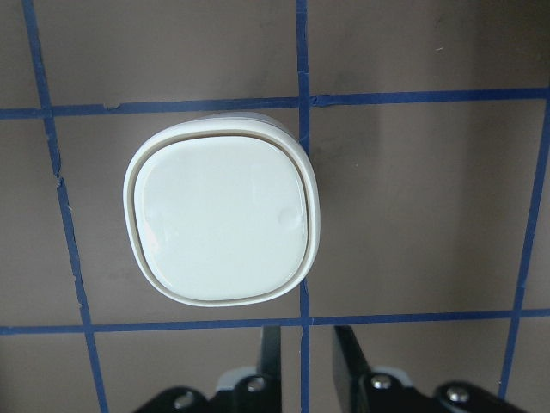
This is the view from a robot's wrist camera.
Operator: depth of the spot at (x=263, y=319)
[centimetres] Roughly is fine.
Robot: 45 centimetres, roughly.
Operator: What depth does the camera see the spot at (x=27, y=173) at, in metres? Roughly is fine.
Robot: Maybe 0.39 metres.
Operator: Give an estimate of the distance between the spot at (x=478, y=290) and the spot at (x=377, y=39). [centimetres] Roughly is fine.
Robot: Approximately 29 centimetres.
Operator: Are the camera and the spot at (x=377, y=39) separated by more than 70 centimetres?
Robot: no
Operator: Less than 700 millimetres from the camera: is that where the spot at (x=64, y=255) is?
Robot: yes
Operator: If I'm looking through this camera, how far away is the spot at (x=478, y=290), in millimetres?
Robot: Depth: 439 millimetres.
